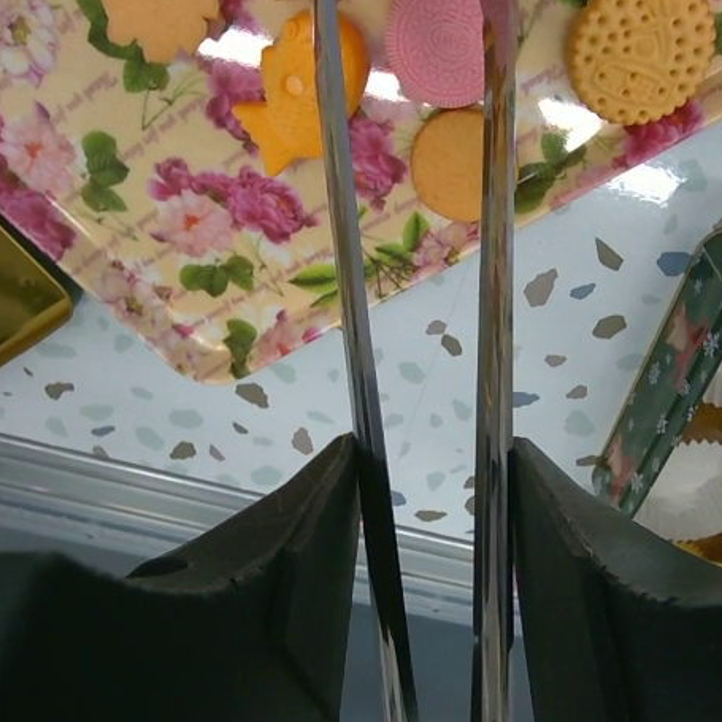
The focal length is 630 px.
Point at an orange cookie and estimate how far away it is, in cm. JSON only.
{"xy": [165, 18], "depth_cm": 20.2}
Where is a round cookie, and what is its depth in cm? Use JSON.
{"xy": [641, 40], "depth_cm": 20.3}
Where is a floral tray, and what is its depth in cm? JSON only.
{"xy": [116, 156], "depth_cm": 24.9}
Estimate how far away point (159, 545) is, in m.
0.417
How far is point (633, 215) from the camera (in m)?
0.257
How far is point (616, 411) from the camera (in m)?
0.325
